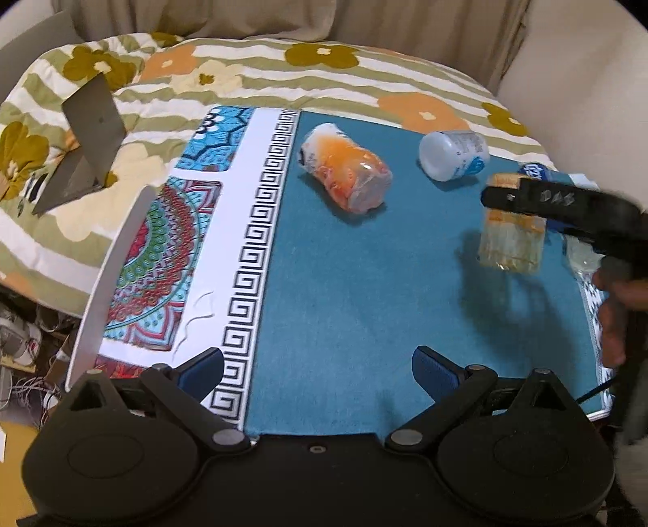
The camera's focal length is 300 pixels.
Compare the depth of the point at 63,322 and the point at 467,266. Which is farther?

the point at 63,322

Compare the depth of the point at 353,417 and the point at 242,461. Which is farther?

the point at 353,417

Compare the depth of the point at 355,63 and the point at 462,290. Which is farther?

the point at 355,63

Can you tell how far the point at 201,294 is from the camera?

237mm

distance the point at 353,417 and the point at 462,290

159mm

